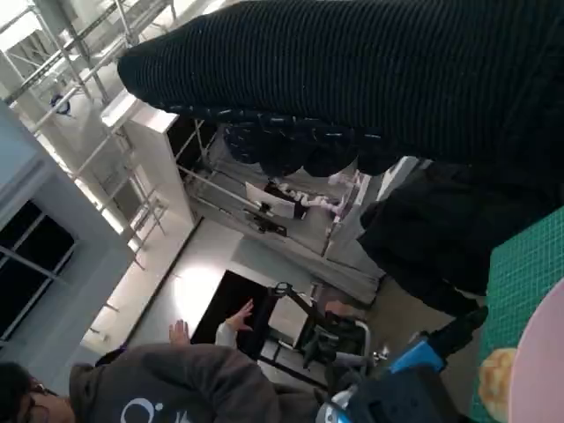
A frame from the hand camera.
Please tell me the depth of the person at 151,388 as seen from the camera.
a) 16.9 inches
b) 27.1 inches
b
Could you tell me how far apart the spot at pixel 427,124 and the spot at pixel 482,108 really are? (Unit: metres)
0.009 metres
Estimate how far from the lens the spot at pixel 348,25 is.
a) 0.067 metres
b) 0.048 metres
a
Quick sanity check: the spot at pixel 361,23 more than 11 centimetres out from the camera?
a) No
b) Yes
a
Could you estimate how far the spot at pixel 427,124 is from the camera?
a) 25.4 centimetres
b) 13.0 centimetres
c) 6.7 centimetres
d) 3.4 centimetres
c
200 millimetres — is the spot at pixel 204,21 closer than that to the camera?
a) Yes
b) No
a
